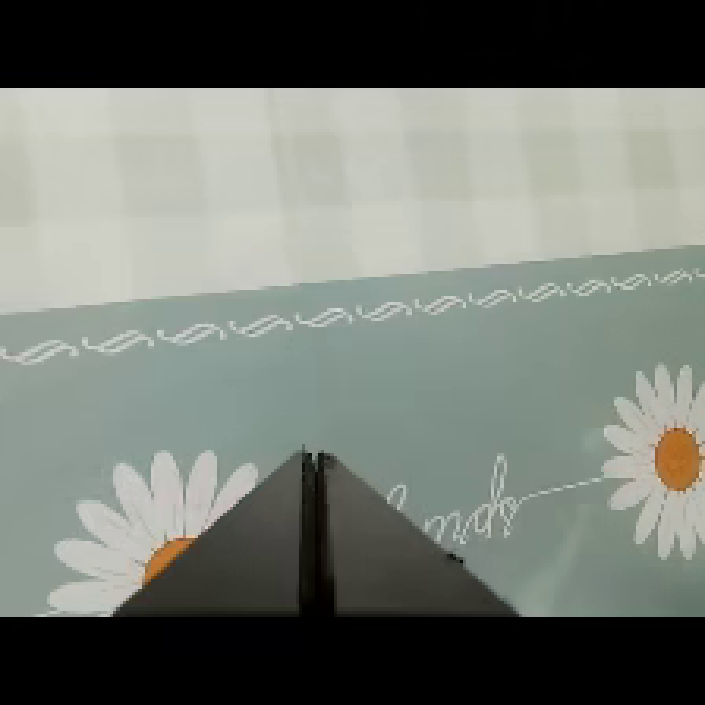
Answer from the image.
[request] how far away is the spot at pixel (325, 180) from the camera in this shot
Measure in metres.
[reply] 0.396
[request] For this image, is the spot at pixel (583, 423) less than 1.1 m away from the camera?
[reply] Yes.
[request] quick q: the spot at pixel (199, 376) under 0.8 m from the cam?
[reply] Yes.
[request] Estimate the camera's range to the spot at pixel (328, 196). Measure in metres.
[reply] 0.396
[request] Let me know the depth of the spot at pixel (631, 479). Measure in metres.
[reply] 0.460
